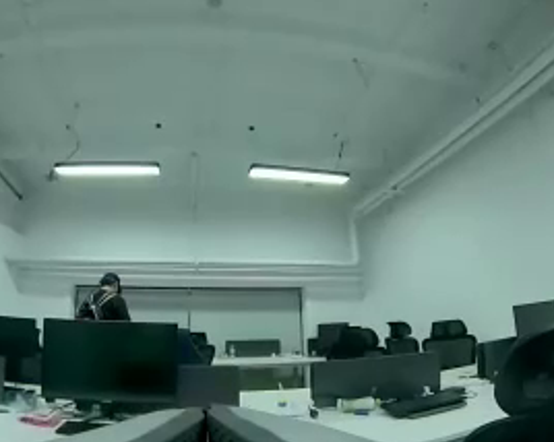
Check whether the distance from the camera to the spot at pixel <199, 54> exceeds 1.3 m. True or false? True.
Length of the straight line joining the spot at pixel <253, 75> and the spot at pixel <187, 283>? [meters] 2.95 m.
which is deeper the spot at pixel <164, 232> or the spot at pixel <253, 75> The spot at pixel <164, 232>.
